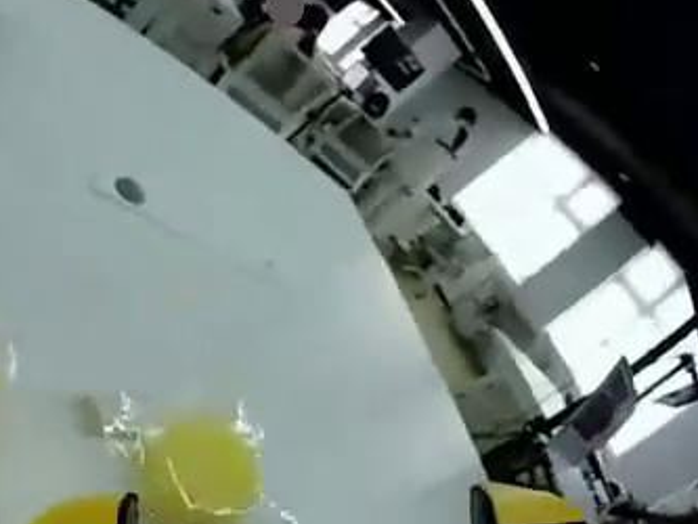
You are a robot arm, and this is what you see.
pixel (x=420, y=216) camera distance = 480cm
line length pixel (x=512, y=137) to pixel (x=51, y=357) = 630cm
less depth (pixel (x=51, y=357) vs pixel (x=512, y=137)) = pixel (x=51, y=357)
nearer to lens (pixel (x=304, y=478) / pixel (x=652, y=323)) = pixel (x=304, y=478)
